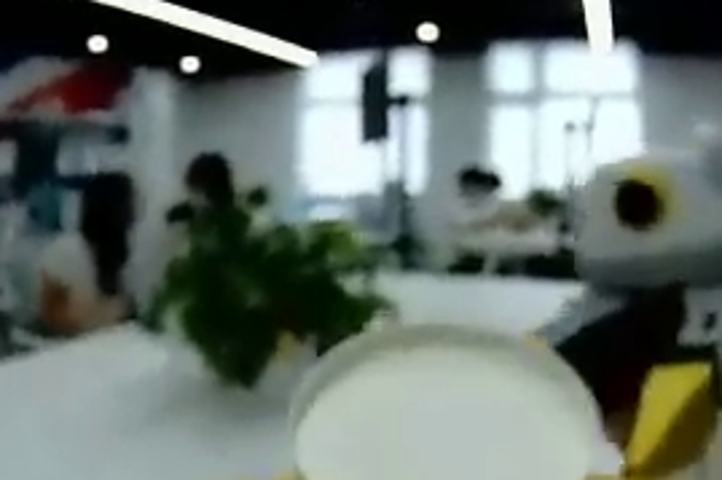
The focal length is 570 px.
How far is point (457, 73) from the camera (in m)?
5.633
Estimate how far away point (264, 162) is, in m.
6.225
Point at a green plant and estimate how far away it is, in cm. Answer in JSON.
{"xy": [256, 288], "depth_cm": 77.5}
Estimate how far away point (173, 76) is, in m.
6.431
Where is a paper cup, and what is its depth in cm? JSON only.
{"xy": [441, 435], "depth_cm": 8.8}
